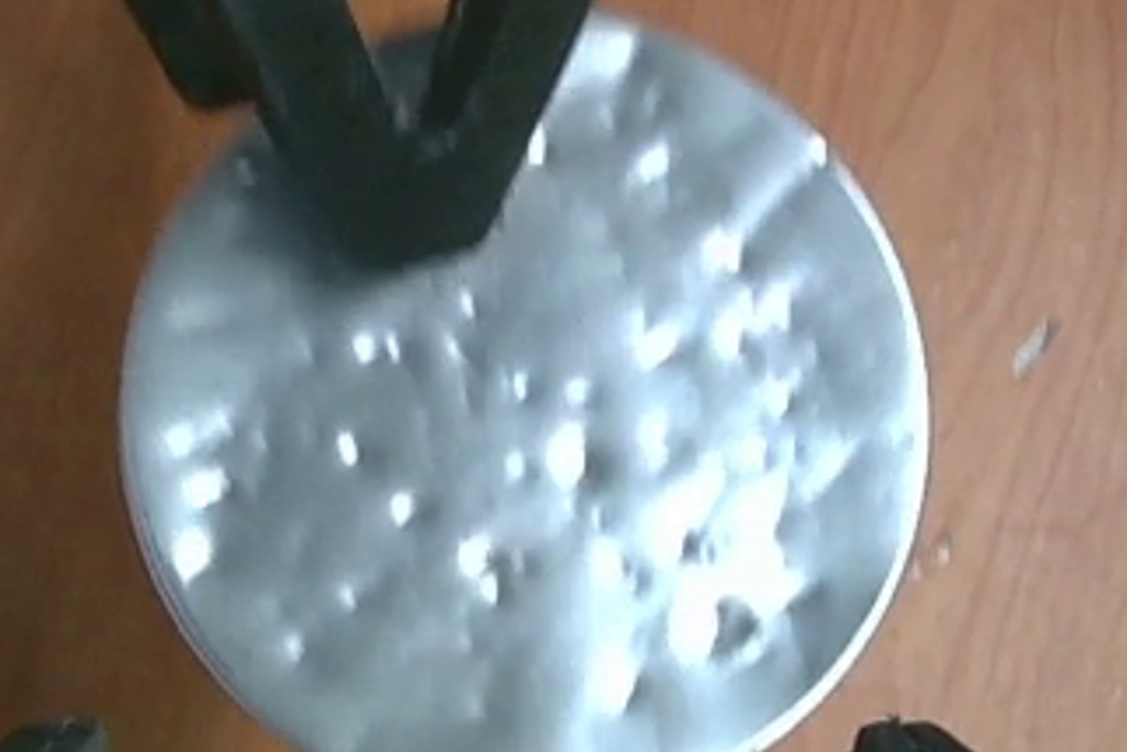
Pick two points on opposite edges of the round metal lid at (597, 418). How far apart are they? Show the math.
Real size ≈ 8.2 cm
Endpoints: (153, 565), (911, 315)
Apparent size = sqrt((911 - 153)^2 + (565 - 315)^2) = 798 px
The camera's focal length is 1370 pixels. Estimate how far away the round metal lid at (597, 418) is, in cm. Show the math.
Depth = focal length * real size / apparent size = 1370 * 8.2 / 798 = 14.1 cm
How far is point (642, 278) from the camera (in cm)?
14.3
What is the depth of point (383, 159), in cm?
12.6
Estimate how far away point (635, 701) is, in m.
0.132
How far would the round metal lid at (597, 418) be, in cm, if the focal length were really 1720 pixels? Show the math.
Depth = focal length * real size / apparent size = 1720 * 8.2 / 798 = 17.7 cm
